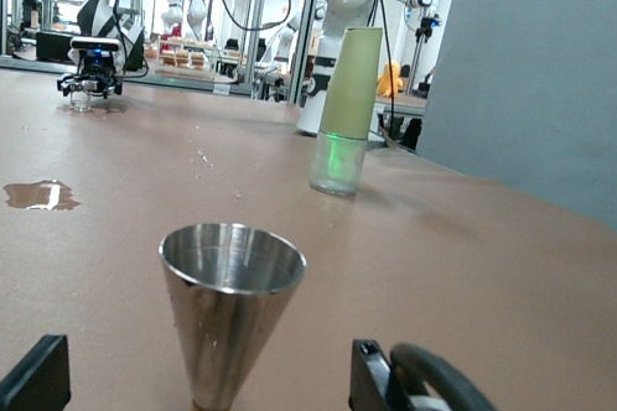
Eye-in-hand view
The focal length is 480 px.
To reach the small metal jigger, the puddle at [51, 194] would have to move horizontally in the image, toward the right.
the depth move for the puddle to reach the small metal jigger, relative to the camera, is closer
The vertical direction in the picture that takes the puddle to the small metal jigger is down.
